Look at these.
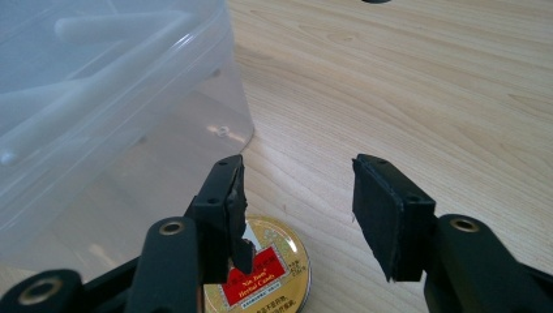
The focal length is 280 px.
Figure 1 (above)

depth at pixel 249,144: 0.25 m.
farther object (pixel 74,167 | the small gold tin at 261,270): The small gold tin at 261,270.
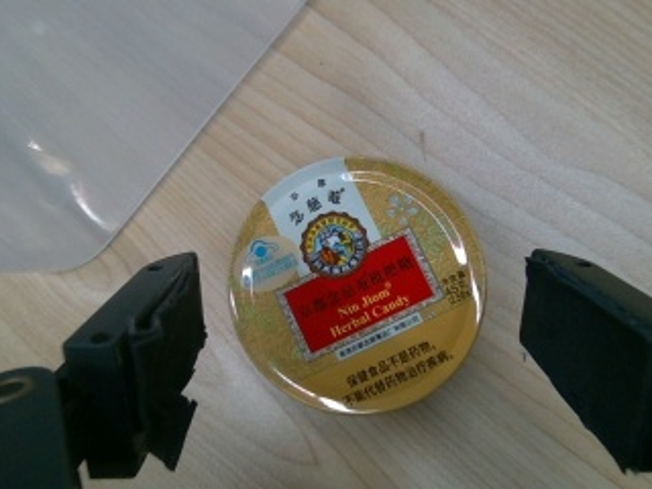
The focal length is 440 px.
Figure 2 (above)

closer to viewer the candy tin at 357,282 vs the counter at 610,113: The candy tin.
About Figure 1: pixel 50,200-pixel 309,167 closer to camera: Pixel 50,200.
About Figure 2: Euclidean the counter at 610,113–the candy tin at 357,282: 0.10 m.
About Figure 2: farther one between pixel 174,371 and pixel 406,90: Pixel 406,90.
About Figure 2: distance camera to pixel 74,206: 0.15 m.
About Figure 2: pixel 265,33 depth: 0.15 m.
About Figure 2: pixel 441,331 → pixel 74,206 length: 0.13 m.
